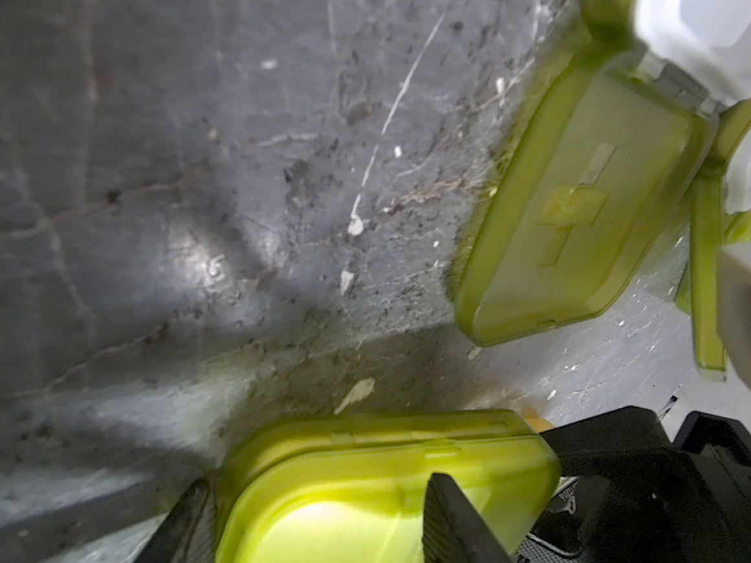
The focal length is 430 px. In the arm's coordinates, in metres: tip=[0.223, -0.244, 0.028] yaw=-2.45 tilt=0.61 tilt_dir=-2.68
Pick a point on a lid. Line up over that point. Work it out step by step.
Lid: at (337, 535)
Going straight down, the gripper lands at: (319, 507)
Offset right in the image: about 0.001 m
Offset up in the image: about -0.003 m
Image right, in the arm's axes = (cos(yaw), sin(yaw)) = (cos(-2.45), sin(-2.45)) = (-0.770, -0.638)
Image up, in the arm's axes = (-sin(yaw), cos(yaw)) = (0.638, -0.770)
Move = offset right * image right + offset up * image up = 0.001 * (-0.770, -0.638) + (-0.003) * (0.638, -0.770) = (-0.003, 0.002) m
New position = tip + move = (0.223, -0.244) + (-0.003, 0.002) = (0.220, -0.242) m
Distance to move = sqrt((-0.003)^2 + 0.002^2) = 0.004 m
Lined up before moving (within 0.02 m)? 0.004 < 0.02, so yes
